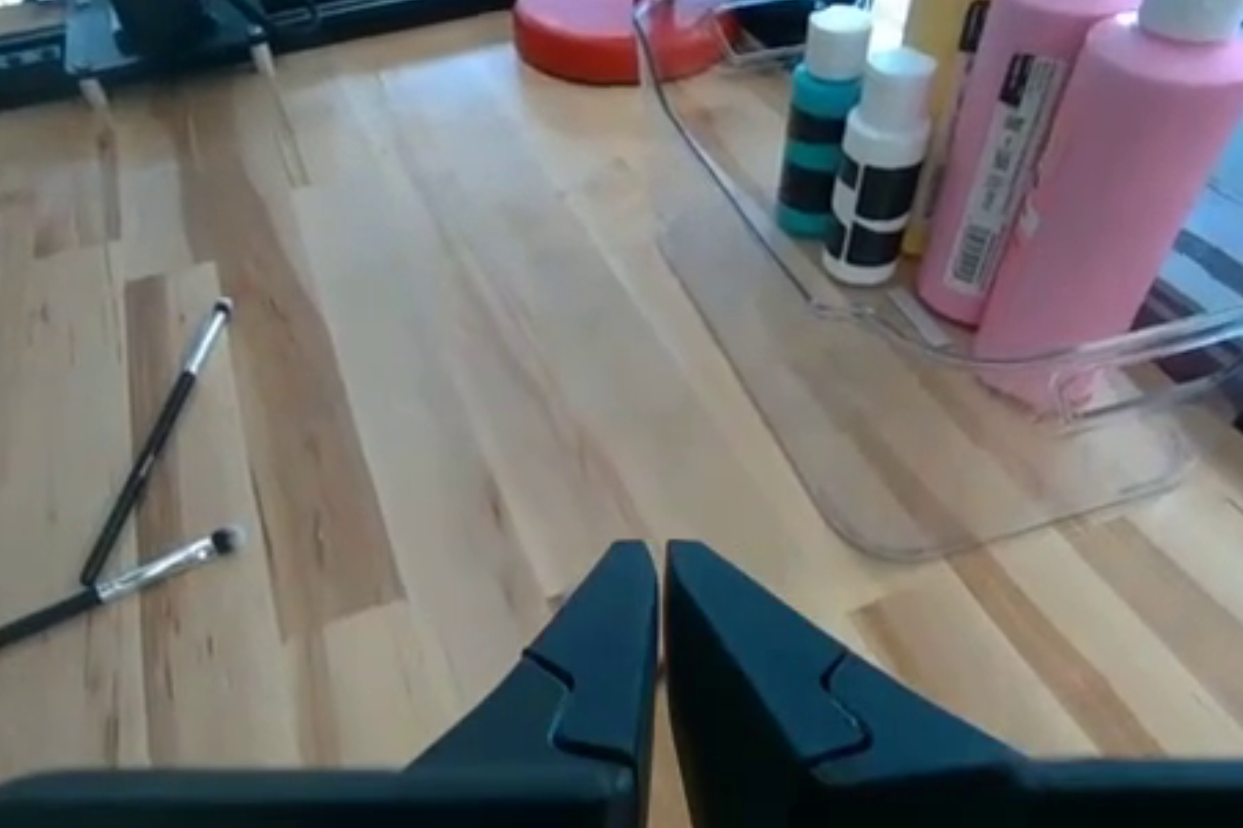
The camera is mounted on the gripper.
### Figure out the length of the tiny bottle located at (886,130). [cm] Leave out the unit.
10.3

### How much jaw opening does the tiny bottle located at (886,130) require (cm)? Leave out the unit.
3.3

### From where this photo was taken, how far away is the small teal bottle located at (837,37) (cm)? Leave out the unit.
36.9

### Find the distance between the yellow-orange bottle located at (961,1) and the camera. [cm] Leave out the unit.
34.0

